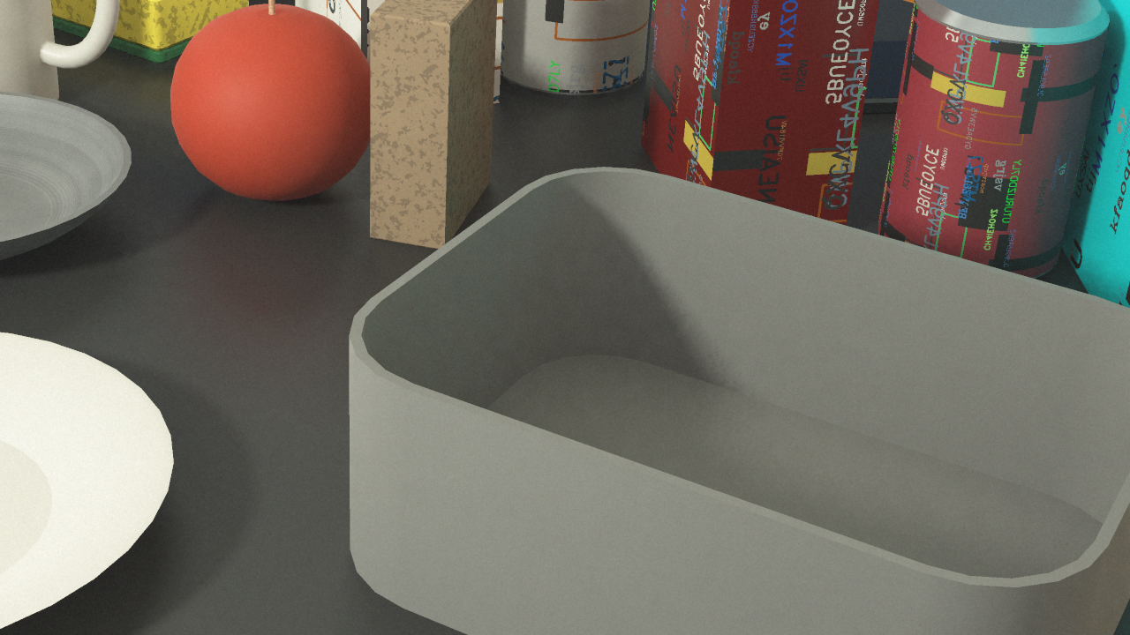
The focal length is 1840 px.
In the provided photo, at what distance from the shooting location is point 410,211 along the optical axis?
2.390ft

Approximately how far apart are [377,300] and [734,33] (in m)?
0.23

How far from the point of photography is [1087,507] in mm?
596

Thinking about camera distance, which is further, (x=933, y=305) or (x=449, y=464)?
(x=933, y=305)

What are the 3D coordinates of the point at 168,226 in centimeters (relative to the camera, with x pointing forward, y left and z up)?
(73.9, 16.0, 3.7)

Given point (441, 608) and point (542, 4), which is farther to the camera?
point (542, 4)

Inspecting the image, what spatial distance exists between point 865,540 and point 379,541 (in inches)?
6.08

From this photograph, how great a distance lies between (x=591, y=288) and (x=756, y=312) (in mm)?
60

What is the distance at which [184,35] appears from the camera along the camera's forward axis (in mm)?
889

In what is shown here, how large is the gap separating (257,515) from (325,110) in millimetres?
205

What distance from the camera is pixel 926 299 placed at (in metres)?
0.60

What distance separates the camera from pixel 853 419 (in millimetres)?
630

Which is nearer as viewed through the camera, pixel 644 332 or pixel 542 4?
pixel 644 332

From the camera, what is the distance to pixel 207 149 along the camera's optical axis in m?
0.73

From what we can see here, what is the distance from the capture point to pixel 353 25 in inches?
33.16

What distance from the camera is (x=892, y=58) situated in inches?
36.12

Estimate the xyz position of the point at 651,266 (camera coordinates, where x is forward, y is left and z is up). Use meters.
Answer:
(0.644, -0.030, 0.018)
